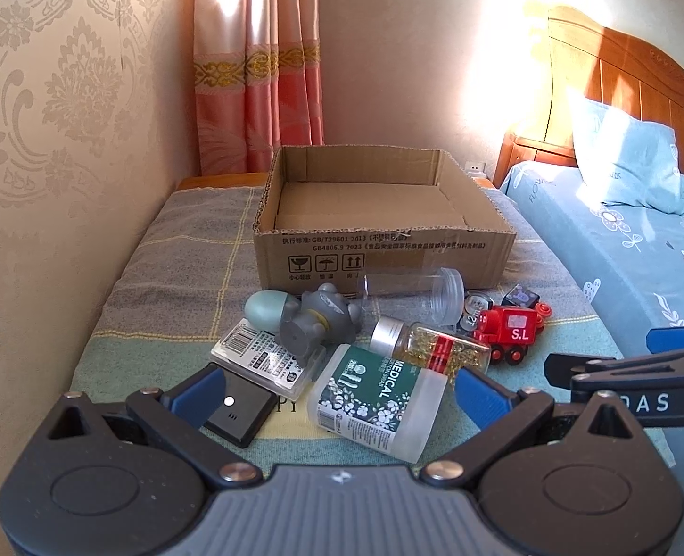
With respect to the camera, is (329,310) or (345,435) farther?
(329,310)

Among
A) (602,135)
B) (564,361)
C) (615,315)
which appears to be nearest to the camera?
(564,361)

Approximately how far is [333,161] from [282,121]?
362 millimetres

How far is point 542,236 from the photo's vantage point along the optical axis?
90.5 cm

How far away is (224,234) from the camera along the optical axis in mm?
421

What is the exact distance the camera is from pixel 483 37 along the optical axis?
959mm

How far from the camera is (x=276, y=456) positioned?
0.732 feet

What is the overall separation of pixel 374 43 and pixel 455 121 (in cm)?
41.7

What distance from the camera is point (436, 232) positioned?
0.307 metres

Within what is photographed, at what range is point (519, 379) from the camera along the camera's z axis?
0.277 m

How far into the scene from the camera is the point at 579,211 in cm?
80.8

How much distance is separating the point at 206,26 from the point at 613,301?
990 millimetres

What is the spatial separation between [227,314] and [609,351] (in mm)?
408

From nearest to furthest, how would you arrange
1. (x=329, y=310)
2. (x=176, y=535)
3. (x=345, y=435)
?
(x=176, y=535), (x=345, y=435), (x=329, y=310)

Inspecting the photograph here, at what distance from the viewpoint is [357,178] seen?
52.3 cm

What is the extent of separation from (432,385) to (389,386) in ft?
0.097

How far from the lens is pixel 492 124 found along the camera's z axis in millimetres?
1173

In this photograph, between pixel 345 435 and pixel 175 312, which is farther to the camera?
pixel 175 312

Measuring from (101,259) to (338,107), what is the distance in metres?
0.982

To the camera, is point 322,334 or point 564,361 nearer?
point 564,361

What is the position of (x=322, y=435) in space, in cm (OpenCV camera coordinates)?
(-1.4, 11.5, 23.8)

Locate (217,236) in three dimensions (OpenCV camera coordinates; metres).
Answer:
(-0.156, -0.053, 0.418)

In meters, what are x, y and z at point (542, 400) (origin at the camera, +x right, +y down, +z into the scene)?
(0.056, 0.034, 0.082)
